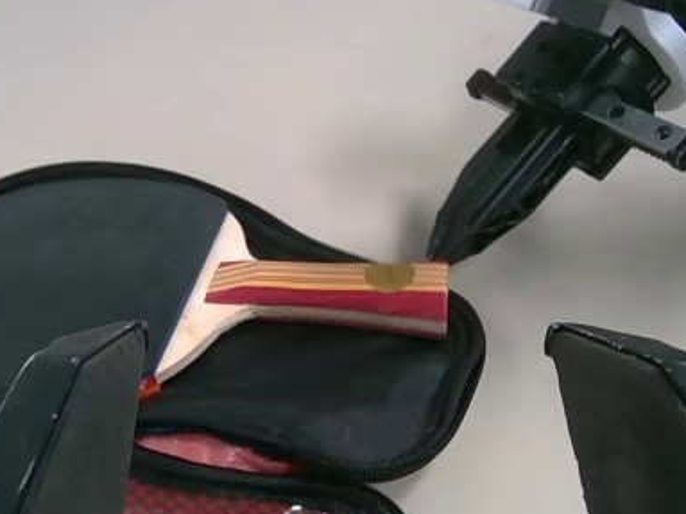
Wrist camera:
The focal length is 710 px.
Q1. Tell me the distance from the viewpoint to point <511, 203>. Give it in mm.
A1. 279 mm

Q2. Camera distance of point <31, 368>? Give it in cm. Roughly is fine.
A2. 7 cm

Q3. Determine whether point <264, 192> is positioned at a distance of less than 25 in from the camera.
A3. Yep

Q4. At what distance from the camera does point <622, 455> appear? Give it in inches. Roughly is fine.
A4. 3 in

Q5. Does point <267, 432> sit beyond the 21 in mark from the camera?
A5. Nope

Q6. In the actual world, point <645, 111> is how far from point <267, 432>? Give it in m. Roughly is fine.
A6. 0.18 m

